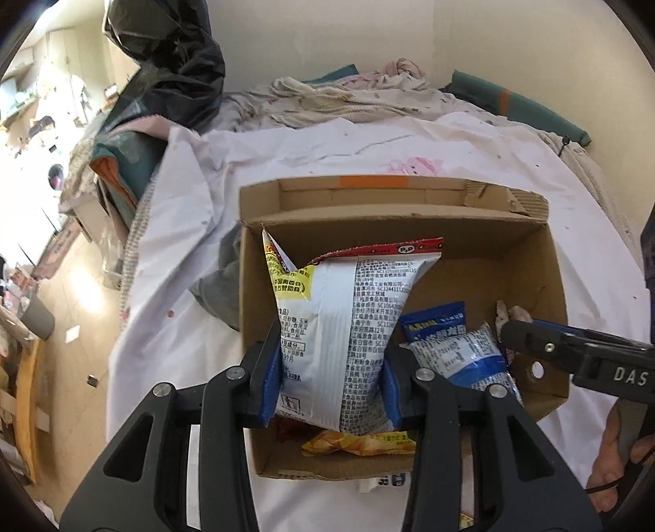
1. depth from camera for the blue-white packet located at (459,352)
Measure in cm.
18.1 centimetres
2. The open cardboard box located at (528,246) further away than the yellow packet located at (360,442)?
yes
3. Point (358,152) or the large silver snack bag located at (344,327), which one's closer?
the large silver snack bag located at (344,327)
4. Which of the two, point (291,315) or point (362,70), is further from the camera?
point (362,70)
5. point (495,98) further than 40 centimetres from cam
yes
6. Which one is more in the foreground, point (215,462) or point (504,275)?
point (215,462)
